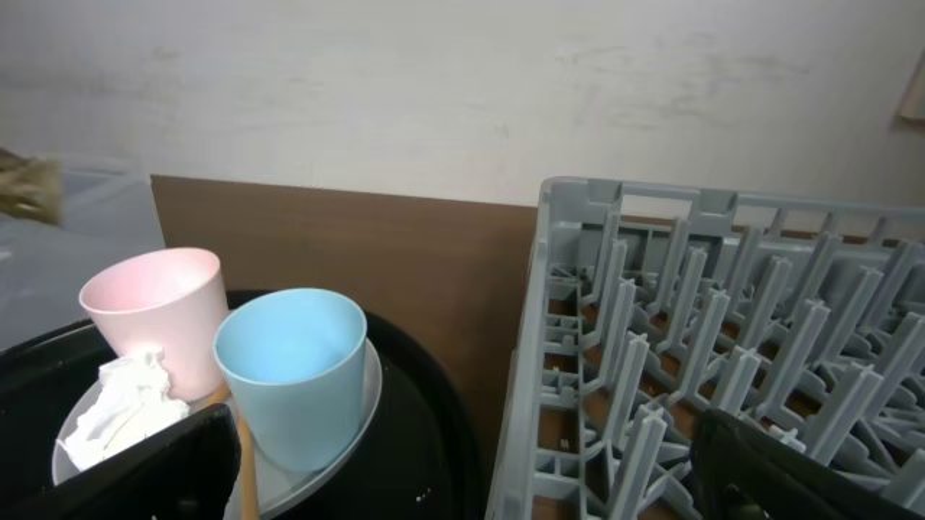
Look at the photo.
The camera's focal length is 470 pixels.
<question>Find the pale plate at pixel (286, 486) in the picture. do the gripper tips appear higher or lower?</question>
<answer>higher</answer>
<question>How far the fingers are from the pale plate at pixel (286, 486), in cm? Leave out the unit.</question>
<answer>20.8</answer>
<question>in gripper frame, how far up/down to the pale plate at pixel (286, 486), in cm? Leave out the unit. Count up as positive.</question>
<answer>-14.9</answer>
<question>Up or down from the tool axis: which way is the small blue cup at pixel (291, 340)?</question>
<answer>down</answer>
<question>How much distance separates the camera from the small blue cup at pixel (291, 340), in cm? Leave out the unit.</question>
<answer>27.8</answer>
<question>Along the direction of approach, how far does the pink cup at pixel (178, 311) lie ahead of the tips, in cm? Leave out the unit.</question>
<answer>15.9</answer>
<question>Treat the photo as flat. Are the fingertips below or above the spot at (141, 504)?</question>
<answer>above</answer>
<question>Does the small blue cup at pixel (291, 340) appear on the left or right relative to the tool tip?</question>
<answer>left</answer>
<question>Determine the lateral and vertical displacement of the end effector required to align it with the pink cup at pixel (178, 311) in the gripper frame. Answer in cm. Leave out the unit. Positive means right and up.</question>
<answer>-16.2, -6.8</answer>
